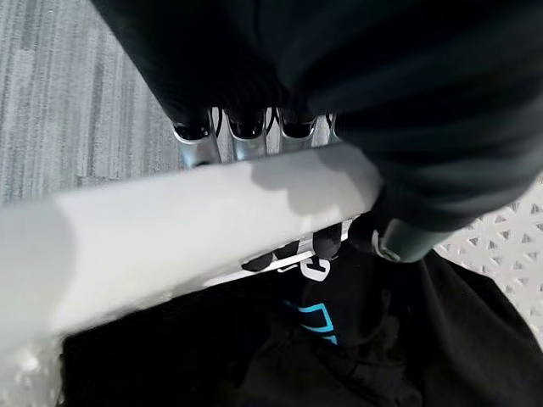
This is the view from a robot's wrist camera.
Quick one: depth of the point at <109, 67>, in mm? 581 millimetres
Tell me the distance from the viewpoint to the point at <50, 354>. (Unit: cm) 6.9 centimetres
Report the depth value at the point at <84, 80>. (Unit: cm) 56.4 centimetres
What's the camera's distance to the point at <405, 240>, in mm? 91 millimetres
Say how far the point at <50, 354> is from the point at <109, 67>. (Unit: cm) 70.4 centimetres
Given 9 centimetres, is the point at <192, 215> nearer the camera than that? yes
